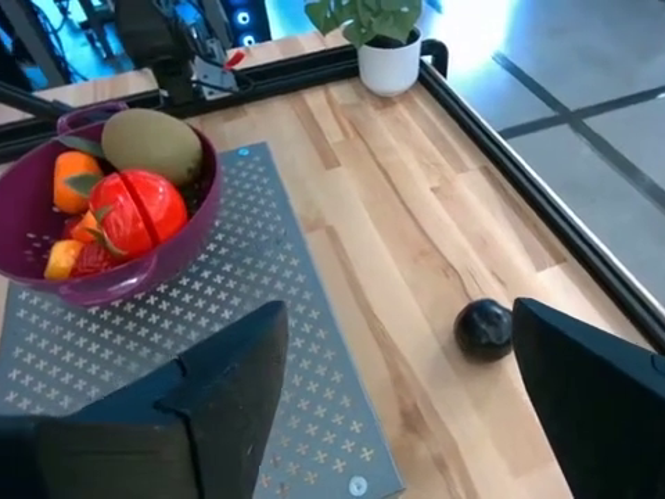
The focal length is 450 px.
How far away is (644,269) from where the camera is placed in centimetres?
144.2

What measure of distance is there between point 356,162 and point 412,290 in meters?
0.216

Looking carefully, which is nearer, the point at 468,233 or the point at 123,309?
the point at 123,309

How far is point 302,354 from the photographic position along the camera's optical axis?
29.1 cm

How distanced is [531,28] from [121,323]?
2853mm

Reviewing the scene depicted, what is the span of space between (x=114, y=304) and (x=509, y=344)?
315mm

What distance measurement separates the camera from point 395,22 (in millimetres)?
549

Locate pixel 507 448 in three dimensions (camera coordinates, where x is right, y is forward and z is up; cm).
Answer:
(14.6, 36.5, -16.5)

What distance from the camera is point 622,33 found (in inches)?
93.32

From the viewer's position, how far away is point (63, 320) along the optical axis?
12.88 inches

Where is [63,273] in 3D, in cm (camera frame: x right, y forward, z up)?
(-16.6, 29.1, -1.5)

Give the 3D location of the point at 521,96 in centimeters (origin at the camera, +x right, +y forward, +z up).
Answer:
(91.0, 209.9, 73.7)

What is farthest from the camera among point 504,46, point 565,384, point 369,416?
point 504,46

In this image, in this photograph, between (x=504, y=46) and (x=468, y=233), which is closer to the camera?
(x=468, y=233)

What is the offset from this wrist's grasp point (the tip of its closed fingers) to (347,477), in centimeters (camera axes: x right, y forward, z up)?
(-1.1, 13.4, -10.4)

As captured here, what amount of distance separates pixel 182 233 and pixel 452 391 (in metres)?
0.272

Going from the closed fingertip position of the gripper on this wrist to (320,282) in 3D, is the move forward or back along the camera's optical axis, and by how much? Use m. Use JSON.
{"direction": "forward", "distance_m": 0.215}

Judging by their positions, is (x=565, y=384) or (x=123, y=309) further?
(x=123, y=309)

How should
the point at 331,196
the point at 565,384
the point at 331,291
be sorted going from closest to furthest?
the point at 565,384 → the point at 331,291 → the point at 331,196

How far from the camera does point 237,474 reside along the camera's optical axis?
3.07 inches

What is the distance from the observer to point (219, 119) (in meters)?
0.701

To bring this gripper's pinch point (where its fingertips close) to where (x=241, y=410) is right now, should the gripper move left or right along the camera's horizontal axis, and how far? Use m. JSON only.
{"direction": "left", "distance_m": 0.034}

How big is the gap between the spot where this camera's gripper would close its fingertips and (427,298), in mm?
367

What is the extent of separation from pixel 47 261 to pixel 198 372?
0.973ft

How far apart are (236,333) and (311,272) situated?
0.241 m

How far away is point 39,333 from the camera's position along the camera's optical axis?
12.69 inches

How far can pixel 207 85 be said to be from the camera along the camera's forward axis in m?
0.702
